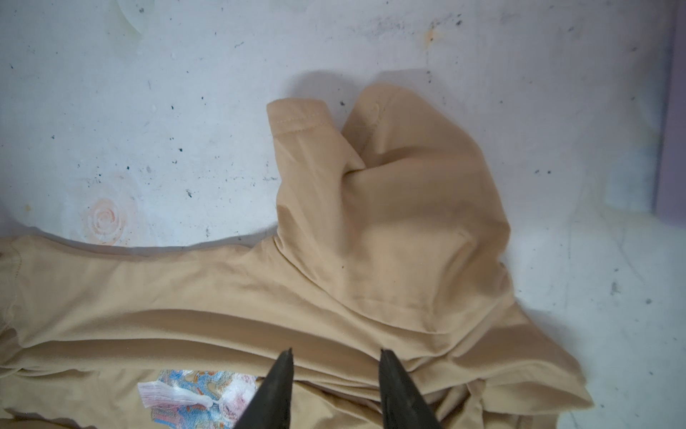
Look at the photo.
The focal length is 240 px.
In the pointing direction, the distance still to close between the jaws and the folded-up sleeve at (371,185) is 79 millimeters.
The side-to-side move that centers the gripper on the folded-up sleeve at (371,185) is 23 millimeters right.
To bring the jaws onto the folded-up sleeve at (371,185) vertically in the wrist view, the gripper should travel 42 millimeters up.
